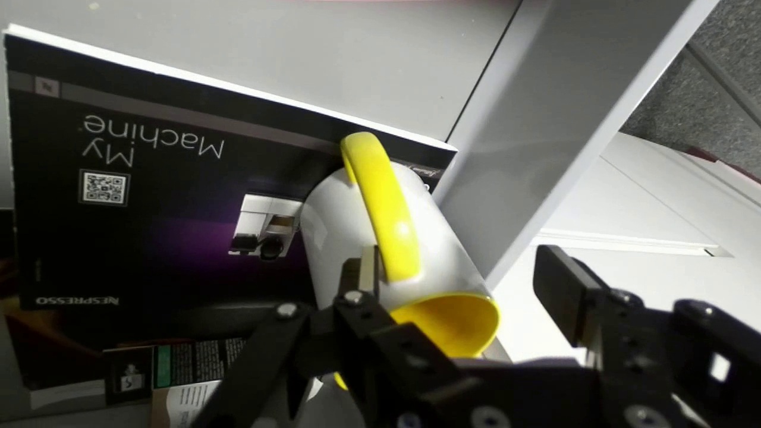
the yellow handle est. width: 1.6 centimetres
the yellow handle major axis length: 7.2 centimetres
